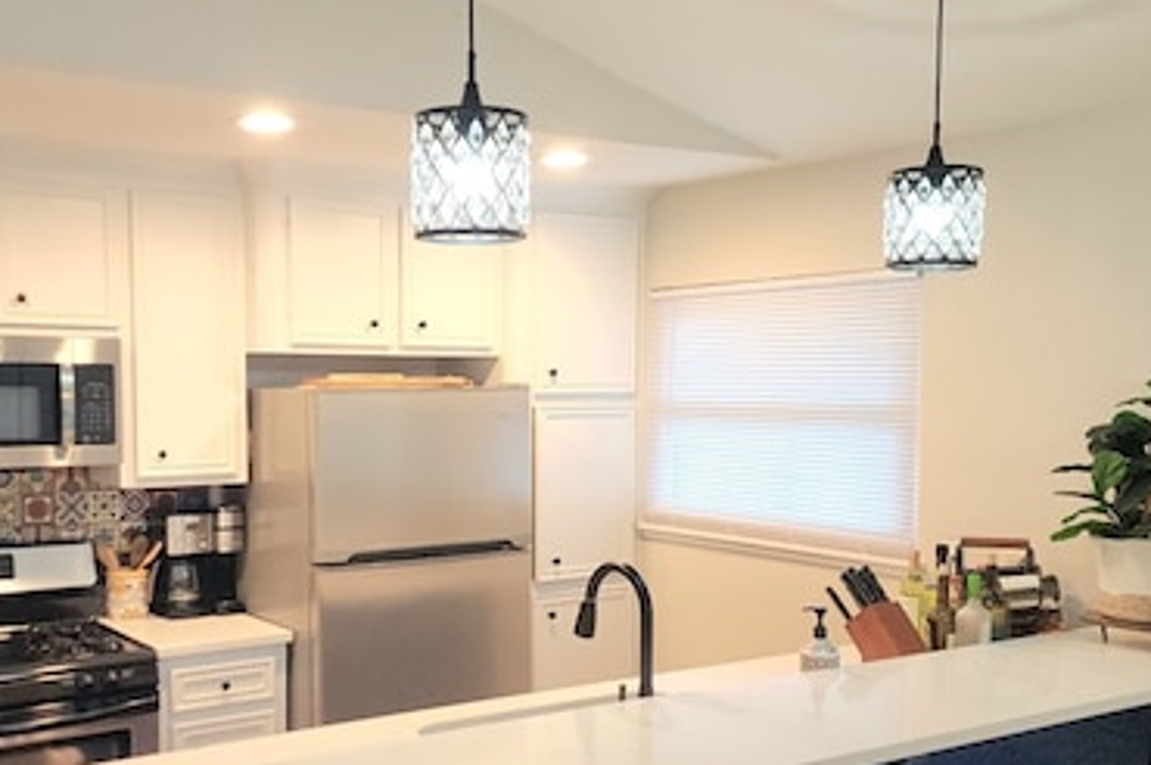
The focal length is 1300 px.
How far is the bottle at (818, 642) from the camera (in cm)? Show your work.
Endpoints: (819, 605), (819, 670)
Physical size ≈ 15.5 cm
Apparent size = 670 - 605 = 65 px
Distance from the camera = focal length × physical size / apparent size = 1300 × 15.5 / 65 = 310.0 cm
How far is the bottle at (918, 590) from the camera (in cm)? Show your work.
Endpoints: (921, 554), (915, 622)
Physical size ≈ 18.2 cm
Apparent size = √((921 - 915)² + (622 - 554)²) = 68 px
Distance from the camera = focal length × physical size / apparent size = 1300 × 18.2 / 68 = 347.9 cm
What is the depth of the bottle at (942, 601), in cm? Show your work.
Endpoints: (941, 542), (941, 649)
Physical size ≈ 27.9 cm
Apparent size = 649 - 542 = 107 px
Distance from the camera = focal length × physical size / apparent size = 1300 × 27.9 / 107 = 339.0 cm
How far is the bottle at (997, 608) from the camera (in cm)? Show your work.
Endpoints: (989, 566), (1001, 640)
Physical size ≈ 19.2 cm
Apparent size = √((1001 - 989)² + (640 - 566)²) = 75 px
Distance from the camera = focal length × physical size / apparent size = 1300 × 19.2 / 75 = 332.8 cm
